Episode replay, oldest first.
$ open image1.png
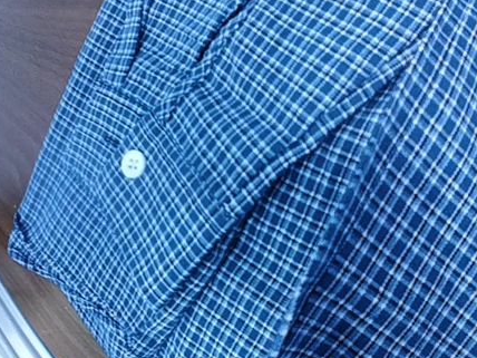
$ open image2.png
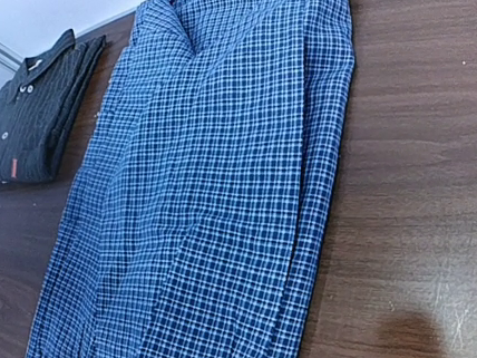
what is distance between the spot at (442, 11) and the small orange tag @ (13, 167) 0.510 metres
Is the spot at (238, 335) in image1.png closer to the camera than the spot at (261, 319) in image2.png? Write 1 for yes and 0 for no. 1
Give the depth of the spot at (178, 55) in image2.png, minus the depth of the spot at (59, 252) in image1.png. 0.140 metres
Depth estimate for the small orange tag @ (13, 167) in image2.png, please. 0.441 metres
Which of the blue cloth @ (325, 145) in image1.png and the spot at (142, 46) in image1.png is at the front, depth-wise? the blue cloth @ (325, 145) in image1.png
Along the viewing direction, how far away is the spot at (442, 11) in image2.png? 0.256 metres
